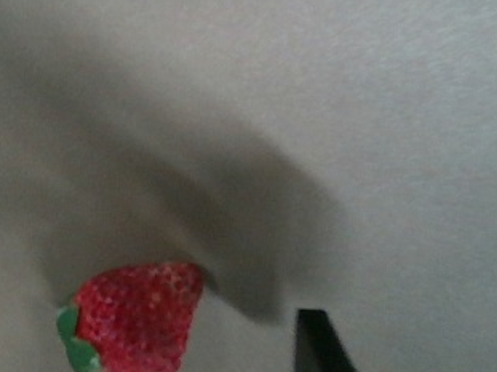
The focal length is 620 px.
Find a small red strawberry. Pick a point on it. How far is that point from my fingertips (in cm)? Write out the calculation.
Where the fingertips would meet: at (140, 350), depth ≈ 16.4 cm
Small red strawberry: at (127, 324), depth ≈ 14.2 cm
Forward = object depth - fingertip depth = 14.2 - 16.4 = -2.2 cm
Right of the fingertips ≈ -0.2 cm
Down from the fingertips ≈ -1.4 cm
Distance = √(forward² + right² + down²) = √((-2.2)² + (-0.2)² + (-1.4)²) = 2.6 cm
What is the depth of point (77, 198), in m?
0.152
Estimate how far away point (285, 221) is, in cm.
15.0
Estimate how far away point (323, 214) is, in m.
0.148
